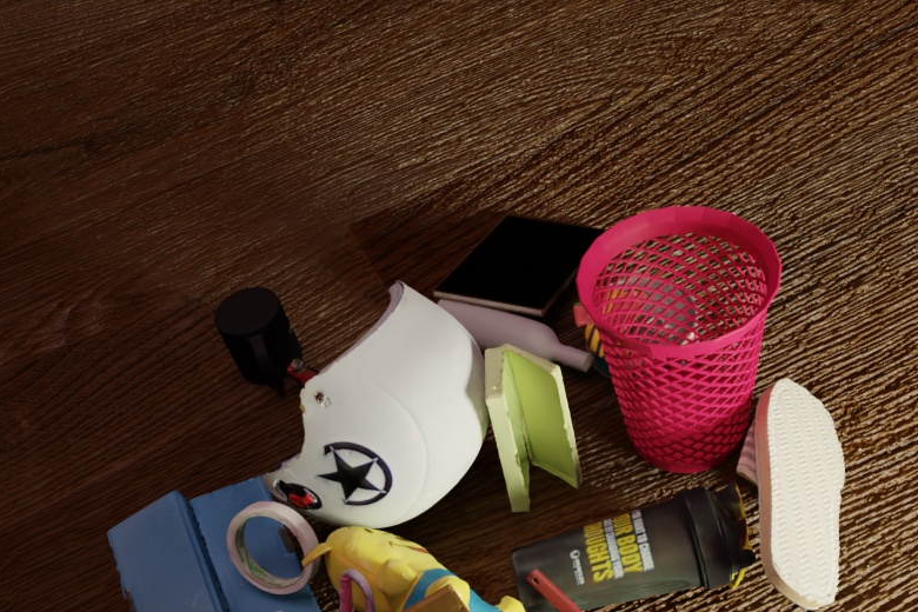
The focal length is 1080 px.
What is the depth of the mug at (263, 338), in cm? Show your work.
Edges: (233, 292), (282, 389)
Physical size ≈ 12.7 cm
Apparent size = √((282 - 233)² + (389 - 292)²) = 109 px
Distance from the camera = focal length × physical size / apparent size = 1080 × 12.7 / 109 = 125.8 cm
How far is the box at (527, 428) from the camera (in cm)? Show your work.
Edges: (494, 347), (528, 510)
Physical size ≈ 16.5 cm
Apparent size = √((528 - 494)² + (510 - 347)²) = 167 px
Distance from the camera = focal length × physical size / apparent size = 1080 × 16.5 / 167 = 106.7 cm
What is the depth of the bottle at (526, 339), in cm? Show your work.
Edges: (438, 301), (594, 364)
Physical size ≈ 19.2 cm
Apparent size = √((594 - 438)² + (364 - 301)²) = 168 px
Distance from the camera = focal length × physical size / apparent size = 1080 × 19.2 / 168 = 123.4 cm
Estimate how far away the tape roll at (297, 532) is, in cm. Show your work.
Edges: (273, 501), (273, 594)
Physical size ≈ 9.0 cm
Apparent size = 594 - 501 = 93 px
Distance from the camera = focal length × physical size / apparent size = 1080 × 9.0 / 93 = 104.5 cm
